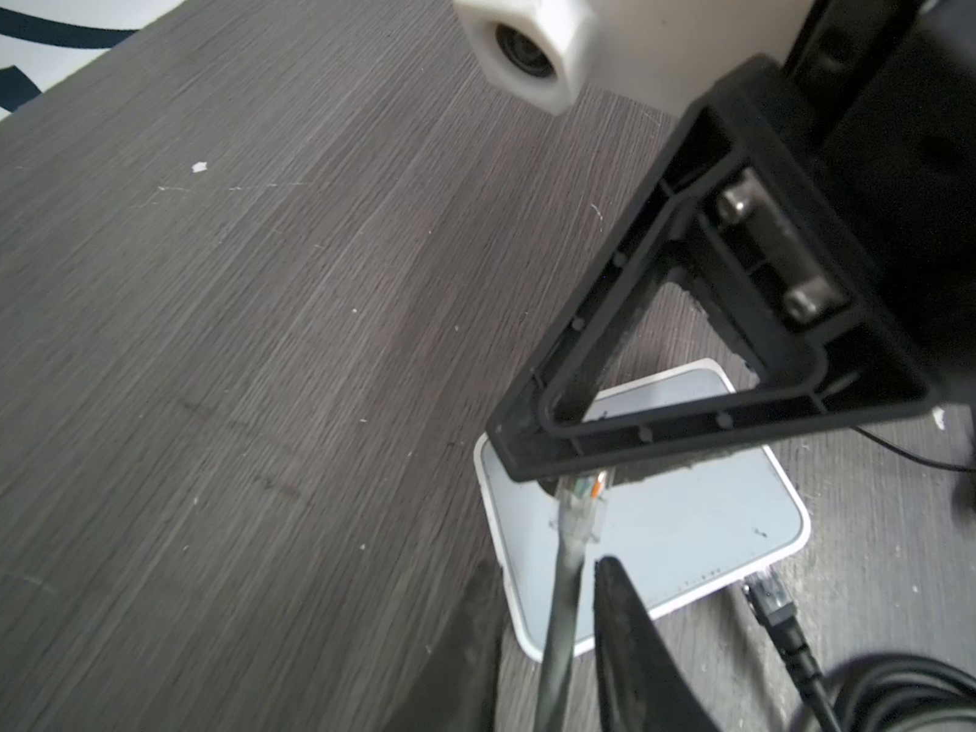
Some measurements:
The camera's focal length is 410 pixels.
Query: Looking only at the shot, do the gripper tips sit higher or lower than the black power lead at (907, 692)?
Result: The gripper tips are higher in the shot.
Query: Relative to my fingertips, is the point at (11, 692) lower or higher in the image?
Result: In the image, the point at (11, 692) appears lower than the fingertips.
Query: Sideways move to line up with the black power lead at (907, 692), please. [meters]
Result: 0.125m right, approximately.
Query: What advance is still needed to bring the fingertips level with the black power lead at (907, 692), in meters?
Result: About 0.014m, forward only.
